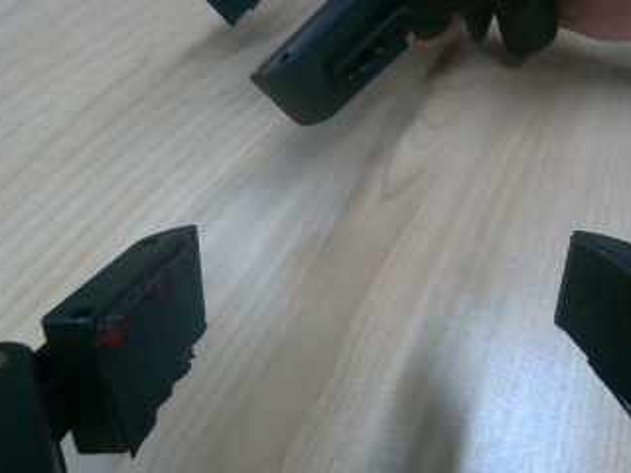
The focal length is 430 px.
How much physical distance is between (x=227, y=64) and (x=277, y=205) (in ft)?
0.286

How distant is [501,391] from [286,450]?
65mm

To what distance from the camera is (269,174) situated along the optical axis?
0.167m

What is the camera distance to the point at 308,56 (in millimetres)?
112

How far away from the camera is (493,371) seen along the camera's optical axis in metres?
0.127

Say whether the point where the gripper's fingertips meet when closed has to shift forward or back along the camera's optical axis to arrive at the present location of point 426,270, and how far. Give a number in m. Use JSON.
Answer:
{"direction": "forward", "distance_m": 0.033}

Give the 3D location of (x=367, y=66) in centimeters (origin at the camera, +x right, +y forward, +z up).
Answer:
(1.4, 11.6, 4.7)

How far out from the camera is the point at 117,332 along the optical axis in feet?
0.198

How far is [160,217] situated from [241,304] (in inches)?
1.78

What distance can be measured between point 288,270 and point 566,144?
0.446 feet

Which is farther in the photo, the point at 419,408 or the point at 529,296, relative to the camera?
the point at 529,296

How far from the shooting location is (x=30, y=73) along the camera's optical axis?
0.194 meters

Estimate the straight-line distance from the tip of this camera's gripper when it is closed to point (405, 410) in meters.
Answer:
0.044

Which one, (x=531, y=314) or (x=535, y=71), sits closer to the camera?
(x=531, y=314)

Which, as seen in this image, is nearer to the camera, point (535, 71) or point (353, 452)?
point (353, 452)

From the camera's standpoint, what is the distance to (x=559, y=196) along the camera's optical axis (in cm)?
16.6

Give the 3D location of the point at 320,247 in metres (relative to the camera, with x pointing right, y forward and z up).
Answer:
(0.002, 0.150, -0.004)

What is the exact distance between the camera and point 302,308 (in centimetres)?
13.7

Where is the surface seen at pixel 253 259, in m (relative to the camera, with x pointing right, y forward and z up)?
(-0.021, 0.146, -0.008)

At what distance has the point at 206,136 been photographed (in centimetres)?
17.6

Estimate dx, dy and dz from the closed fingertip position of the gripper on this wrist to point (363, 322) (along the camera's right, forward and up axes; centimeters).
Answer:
(-0.1, 2.2, -2.0)

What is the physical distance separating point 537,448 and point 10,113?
225 mm

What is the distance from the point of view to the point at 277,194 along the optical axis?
162mm

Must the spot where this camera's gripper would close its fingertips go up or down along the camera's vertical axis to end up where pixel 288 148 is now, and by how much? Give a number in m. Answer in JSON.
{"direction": "up", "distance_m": 0.043}

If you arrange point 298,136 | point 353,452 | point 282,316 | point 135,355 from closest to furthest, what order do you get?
point 135,355 < point 353,452 < point 282,316 < point 298,136

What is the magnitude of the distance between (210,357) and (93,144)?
3.96 inches

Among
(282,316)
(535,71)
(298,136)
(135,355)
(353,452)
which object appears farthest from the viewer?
(535,71)
